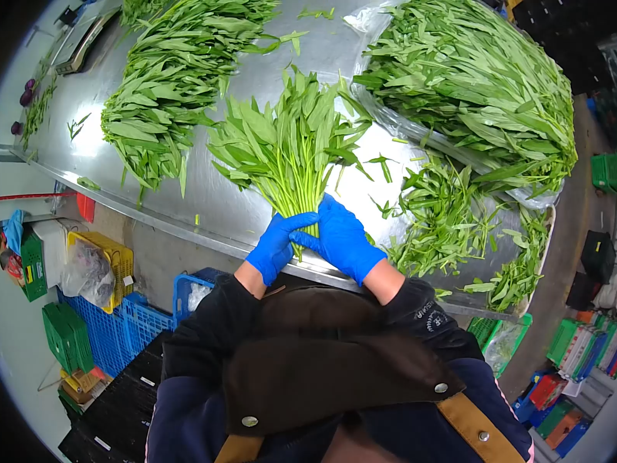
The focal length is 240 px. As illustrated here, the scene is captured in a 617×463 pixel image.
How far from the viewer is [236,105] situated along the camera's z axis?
0.46m

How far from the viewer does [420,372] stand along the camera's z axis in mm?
201

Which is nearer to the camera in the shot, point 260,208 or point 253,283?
point 253,283

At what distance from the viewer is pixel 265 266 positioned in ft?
1.21

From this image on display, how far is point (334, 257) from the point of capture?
0.36 metres

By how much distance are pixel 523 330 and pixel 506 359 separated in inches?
10.22

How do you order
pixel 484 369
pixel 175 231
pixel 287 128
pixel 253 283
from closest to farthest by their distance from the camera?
pixel 484 369 → pixel 253 283 → pixel 287 128 → pixel 175 231

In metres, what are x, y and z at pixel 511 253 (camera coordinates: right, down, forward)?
(0.593, 0.067, 0.503)

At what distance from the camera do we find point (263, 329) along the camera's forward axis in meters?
0.36

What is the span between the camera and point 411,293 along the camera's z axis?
0.31 metres

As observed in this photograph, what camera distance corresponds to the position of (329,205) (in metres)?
0.41

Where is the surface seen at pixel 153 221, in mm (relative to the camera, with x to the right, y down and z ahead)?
(-364, -22, 466)

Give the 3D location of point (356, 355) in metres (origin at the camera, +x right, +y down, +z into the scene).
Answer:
(0.048, 0.130, 0.222)

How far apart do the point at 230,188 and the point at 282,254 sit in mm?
202

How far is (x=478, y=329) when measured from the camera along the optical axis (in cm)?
122.5

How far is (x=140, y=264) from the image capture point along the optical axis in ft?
4.42

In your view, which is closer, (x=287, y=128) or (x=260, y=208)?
(x=287, y=128)

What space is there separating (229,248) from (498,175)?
585 mm

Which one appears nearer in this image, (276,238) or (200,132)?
(276,238)

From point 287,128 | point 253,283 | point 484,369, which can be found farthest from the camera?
point 287,128

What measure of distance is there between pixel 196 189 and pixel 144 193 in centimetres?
18.2

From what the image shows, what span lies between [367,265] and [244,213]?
0.29 meters

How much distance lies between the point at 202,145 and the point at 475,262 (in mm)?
729
